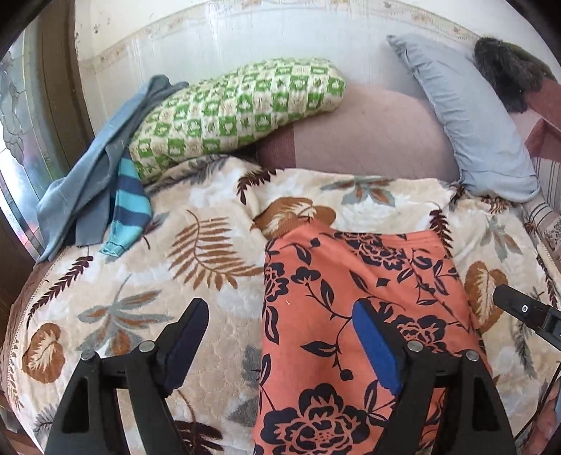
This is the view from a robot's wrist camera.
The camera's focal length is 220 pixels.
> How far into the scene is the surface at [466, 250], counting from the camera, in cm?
~29.4 cm.
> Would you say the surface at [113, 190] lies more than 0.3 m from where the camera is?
Yes.
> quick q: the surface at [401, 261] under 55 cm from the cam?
Yes.
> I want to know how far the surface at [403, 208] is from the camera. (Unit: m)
~0.384 m.
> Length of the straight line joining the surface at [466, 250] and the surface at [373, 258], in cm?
~22.5 cm.
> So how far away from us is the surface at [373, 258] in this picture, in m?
~0.248 m.
